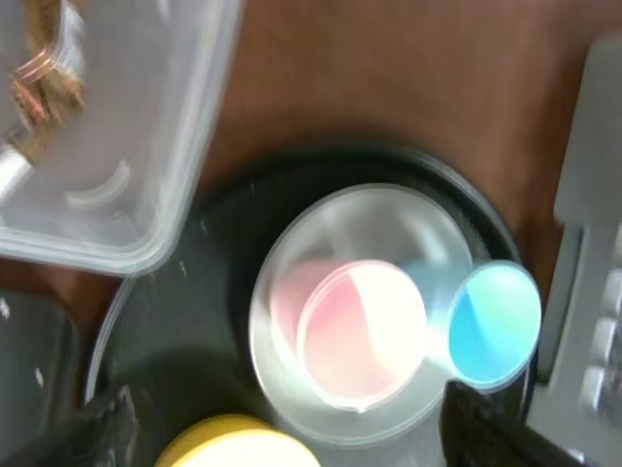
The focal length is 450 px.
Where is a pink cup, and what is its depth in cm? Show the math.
Location: (349, 315)
Opposite edges: (298, 359), (416, 287)
Apparent size = sqrt((416 - 298)**2 + (359 - 287)**2) = 138 px
Actual size ~ 7.7 cm
Distance = focal length * actual size / apparent size = 450 * 7.7 / 138 = 25.1 cm
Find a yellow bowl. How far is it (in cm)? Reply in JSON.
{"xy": [229, 458], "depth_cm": 26.2}
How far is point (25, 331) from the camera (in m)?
0.257
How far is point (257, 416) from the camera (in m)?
0.317
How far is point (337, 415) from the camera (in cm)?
33.5
